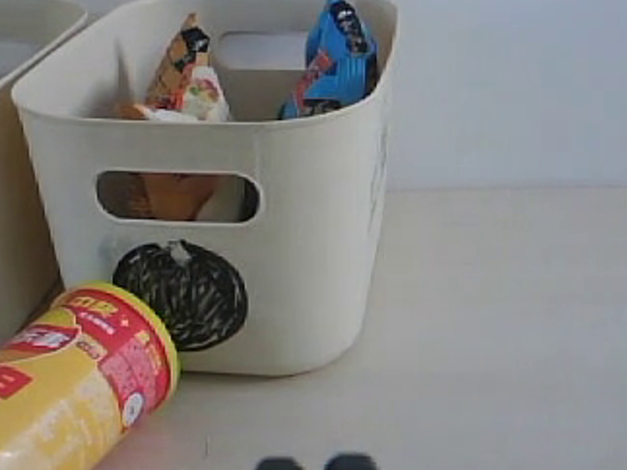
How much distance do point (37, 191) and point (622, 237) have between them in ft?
1.207

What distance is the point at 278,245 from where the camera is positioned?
0.448 metres

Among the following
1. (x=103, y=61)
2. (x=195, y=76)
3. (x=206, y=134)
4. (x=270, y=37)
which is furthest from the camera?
(x=270, y=37)

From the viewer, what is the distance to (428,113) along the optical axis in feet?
2.223

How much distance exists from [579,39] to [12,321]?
40.4 centimetres

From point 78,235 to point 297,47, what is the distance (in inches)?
10.05

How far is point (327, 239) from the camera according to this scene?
0.457 metres

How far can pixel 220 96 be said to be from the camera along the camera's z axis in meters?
0.512

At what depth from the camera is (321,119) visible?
16.57 inches

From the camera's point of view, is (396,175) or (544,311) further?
(396,175)

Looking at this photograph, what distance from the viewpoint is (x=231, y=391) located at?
486mm

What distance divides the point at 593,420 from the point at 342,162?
0.564 ft

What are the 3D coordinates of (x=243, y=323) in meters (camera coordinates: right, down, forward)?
(-0.034, 0.044, 0.471)

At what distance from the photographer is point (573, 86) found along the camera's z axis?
661 mm

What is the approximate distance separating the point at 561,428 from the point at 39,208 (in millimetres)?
293

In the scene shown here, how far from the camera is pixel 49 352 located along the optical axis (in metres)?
0.395

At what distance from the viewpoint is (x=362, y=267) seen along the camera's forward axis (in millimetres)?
502

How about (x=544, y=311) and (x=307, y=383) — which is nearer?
(x=307, y=383)

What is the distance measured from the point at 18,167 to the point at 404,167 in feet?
0.990

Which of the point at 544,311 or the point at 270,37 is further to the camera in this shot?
the point at 270,37

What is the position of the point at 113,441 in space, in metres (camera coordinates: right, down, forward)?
(-0.086, 0.089, 0.411)

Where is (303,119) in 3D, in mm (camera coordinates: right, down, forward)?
(-4, -50, 418)

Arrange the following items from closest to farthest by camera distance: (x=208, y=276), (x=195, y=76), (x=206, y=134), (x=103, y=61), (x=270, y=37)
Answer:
(x=206, y=134), (x=208, y=276), (x=195, y=76), (x=103, y=61), (x=270, y=37)
